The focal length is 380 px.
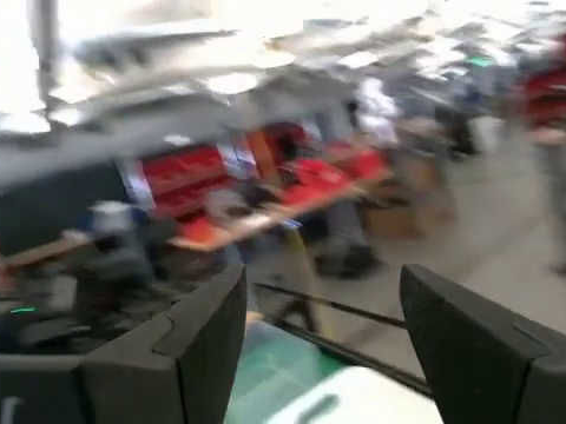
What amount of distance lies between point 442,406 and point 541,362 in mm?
33

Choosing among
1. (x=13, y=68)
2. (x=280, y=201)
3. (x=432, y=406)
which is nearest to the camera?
(x=432, y=406)

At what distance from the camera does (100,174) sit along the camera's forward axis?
4121 mm

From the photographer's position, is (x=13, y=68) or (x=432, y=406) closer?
(x=432, y=406)

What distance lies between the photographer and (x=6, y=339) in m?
0.464

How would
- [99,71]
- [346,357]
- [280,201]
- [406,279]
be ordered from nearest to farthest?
[406,279] → [346,357] → [280,201] → [99,71]

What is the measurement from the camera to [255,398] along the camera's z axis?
46.0 cm

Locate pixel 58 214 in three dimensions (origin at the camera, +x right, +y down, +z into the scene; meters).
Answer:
(-2.292, 0.030, 3.888)

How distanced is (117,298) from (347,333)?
245.5cm

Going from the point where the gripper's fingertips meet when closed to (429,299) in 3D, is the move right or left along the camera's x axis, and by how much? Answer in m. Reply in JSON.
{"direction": "right", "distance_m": 0.022}

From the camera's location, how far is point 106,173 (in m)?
4.148

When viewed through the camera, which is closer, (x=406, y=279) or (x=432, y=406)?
(x=406, y=279)

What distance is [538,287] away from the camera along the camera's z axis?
2.112m

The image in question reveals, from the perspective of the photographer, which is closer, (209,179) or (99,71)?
(99,71)

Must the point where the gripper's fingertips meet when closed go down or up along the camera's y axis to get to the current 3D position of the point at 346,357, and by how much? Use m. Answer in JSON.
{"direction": "down", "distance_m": 0.209}

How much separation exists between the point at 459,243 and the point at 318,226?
1.387 meters

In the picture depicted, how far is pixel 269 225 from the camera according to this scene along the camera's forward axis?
258.2cm

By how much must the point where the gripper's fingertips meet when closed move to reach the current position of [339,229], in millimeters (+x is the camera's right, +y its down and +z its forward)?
(497, 136, 3352)

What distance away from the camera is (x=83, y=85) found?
379.7 centimetres

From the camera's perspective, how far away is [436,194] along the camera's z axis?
3698 millimetres

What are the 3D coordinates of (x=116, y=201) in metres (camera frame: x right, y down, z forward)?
(-1.798, -0.108, 4.118)

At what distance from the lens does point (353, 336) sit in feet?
7.392

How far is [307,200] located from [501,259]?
55.11 inches

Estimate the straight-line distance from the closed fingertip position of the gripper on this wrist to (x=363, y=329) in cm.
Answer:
233.4

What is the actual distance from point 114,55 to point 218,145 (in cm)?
139.4

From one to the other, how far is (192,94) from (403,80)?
252.3 centimetres

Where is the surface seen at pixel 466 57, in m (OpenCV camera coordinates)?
(2.190, -1.852, 4.512)
